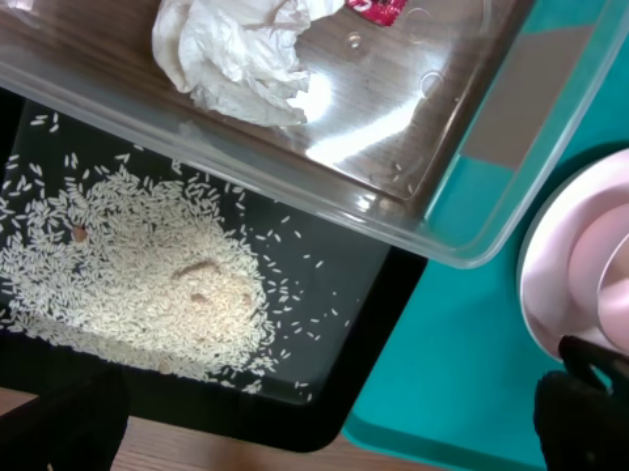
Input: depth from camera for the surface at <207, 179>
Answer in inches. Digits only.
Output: 11.0
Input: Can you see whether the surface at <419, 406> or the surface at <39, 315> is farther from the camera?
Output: surface at <419, 406>
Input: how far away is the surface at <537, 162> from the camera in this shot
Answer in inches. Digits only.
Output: 8.1
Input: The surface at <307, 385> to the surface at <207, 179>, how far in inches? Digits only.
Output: 7.0
